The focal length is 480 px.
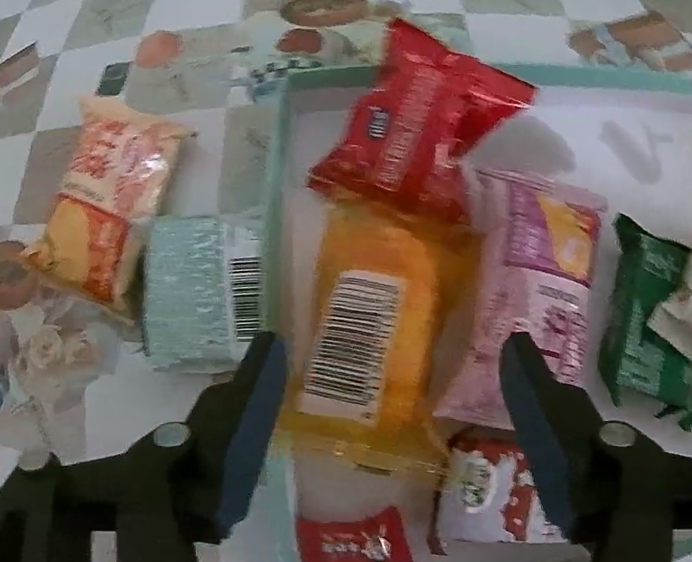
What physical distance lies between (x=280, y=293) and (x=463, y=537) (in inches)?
4.68

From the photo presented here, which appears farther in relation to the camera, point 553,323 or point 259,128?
point 259,128

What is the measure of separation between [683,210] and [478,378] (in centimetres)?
15.4

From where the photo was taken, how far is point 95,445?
198 mm

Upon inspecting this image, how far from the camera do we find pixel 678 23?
237mm

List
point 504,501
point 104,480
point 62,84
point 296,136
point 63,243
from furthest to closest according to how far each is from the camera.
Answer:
point 62,84, point 296,136, point 63,243, point 504,501, point 104,480

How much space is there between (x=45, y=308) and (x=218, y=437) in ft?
0.626

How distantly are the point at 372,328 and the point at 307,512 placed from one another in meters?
0.092

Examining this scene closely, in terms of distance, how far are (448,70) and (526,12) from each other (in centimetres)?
12.0

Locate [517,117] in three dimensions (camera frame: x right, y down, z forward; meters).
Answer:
(0.087, -0.082, 0.223)

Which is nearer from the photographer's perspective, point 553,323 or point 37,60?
point 553,323

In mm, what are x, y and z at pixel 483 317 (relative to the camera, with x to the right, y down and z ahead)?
(49, 14, 167)

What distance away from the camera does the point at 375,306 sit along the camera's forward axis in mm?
158

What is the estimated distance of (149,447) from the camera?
0.076m

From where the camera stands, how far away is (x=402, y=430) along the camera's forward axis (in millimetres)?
152

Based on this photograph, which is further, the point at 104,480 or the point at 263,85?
the point at 263,85

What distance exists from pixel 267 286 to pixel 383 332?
52 mm

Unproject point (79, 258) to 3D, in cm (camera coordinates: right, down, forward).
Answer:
(-11.7, -0.7, 18.9)

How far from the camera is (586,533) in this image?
2.49 inches

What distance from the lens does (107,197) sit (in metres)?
0.192

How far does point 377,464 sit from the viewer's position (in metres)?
0.156

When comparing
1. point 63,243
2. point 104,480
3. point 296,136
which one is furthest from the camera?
point 296,136

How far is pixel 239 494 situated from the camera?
77 mm
